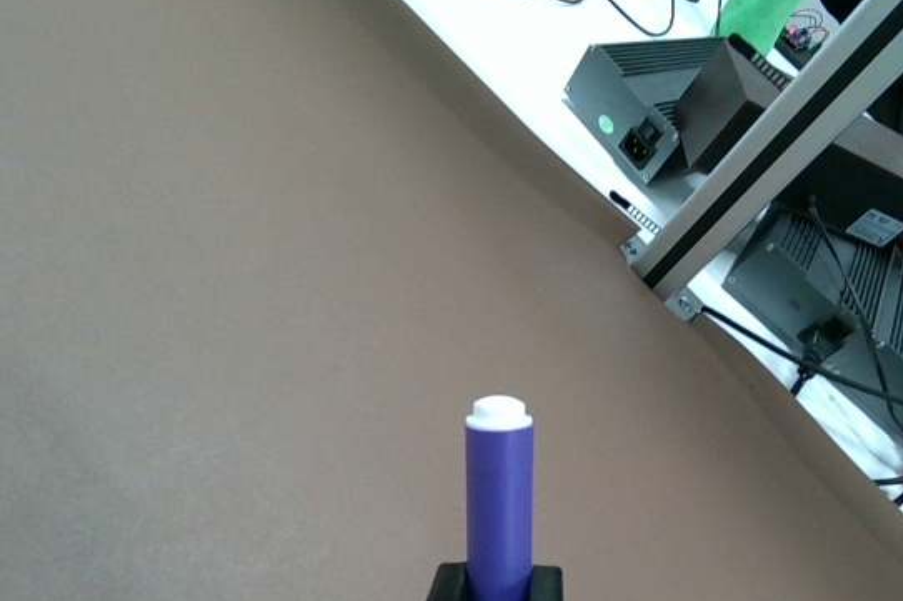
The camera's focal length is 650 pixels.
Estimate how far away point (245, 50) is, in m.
0.419
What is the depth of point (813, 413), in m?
0.508
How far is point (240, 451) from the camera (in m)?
0.287
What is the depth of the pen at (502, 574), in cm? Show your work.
Physical span ≈ 1.5 cm
Endpoints: (467, 574), (530, 574)
Span in the image = 530 − 467 = 63 px
Depth = focal length × physical span / span in the image = 650 × 1.5 / 63 = 15.5 cm
